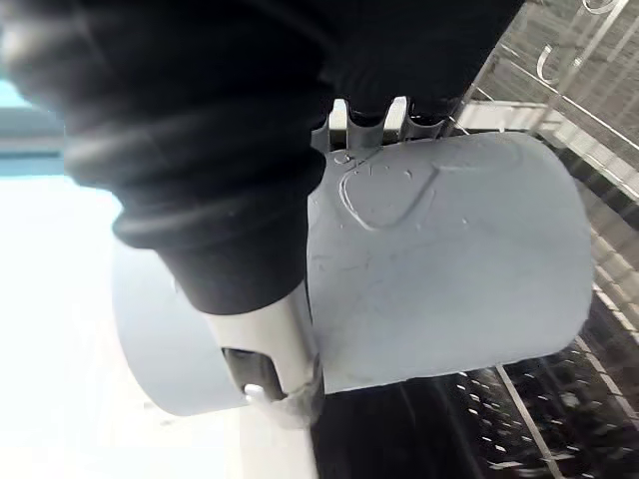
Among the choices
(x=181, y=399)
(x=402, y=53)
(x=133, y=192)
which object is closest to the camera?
(x=133, y=192)

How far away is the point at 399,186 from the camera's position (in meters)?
0.091

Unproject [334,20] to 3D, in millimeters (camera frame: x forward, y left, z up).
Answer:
(53, -4, 41)

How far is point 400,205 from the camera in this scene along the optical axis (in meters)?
0.089

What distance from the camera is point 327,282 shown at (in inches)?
3.47

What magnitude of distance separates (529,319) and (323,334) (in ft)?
0.198

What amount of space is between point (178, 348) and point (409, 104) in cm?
11.9

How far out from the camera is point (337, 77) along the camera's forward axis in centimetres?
6.9

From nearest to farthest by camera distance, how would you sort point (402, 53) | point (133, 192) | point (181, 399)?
point (133, 192) < point (402, 53) < point (181, 399)

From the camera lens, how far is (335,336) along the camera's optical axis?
0.089 metres

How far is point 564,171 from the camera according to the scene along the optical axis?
99mm

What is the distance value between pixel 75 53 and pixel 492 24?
80 mm

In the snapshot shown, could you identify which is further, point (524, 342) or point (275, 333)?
point (524, 342)

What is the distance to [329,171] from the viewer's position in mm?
101

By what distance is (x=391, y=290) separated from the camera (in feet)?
0.289

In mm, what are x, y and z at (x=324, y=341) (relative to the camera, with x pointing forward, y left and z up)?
(88, -4, -27)

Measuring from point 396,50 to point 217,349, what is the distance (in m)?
0.093

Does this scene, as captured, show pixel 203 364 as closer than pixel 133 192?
No

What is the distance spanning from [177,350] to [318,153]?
69 mm

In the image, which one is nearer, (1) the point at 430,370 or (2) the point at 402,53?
(2) the point at 402,53

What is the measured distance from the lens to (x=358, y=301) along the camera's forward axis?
0.088 metres

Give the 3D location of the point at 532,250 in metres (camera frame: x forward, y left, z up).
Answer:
(0.090, -0.066, 0.000)

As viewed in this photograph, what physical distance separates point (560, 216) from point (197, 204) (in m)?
0.105
